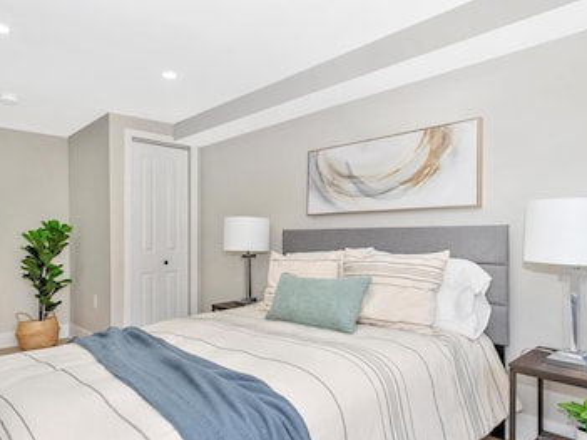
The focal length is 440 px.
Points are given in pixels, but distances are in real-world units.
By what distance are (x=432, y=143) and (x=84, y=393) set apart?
94.0 inches

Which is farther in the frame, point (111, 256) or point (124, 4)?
point (111, 256)

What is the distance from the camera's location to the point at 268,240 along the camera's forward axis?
3.85 metres

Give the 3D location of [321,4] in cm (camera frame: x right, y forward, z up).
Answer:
(14, 235, 112)

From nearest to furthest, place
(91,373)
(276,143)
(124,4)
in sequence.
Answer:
(91,373) → (124,4) → (276,143)

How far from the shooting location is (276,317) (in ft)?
8.52

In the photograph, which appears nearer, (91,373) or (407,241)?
(91,373)

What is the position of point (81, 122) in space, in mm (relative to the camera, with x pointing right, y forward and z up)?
(-2156, 4436, 974)

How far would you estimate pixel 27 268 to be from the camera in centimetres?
441

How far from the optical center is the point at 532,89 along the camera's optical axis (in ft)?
8.13

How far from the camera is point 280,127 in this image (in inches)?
154

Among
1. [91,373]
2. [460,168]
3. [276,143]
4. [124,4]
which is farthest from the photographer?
[276,143]

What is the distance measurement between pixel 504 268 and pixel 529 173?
54 centimetres

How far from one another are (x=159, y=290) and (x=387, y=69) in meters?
3.10

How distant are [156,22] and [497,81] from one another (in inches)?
77.7

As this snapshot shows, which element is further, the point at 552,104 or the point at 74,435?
the point at 552,104

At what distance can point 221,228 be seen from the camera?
4.51m

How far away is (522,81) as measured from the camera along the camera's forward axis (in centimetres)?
251

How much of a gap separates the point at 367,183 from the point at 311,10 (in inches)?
48.6

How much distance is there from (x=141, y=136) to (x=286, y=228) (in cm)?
175

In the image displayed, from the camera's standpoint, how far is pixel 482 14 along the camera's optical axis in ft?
7.56

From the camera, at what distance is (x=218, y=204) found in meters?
4.57

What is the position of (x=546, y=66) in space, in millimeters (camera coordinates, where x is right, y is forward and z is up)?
(1346, 2433, 818)
